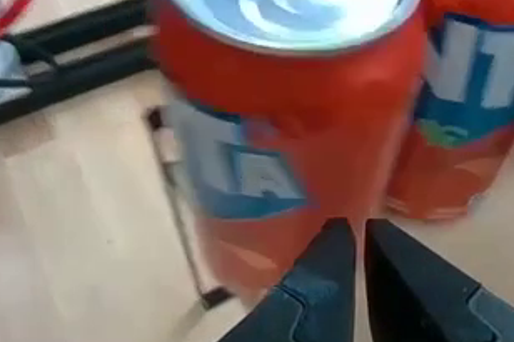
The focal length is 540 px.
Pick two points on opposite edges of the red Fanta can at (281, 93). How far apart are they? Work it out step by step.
Real span ≈ 5.4 cm
Endpoints: (172, 100), (417, 85)
Span in pixels = √((417 − 172)² + (100 − 85)²) = 245 px
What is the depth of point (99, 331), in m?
0.329
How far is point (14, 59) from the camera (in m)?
0.428
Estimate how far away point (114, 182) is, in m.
0.393
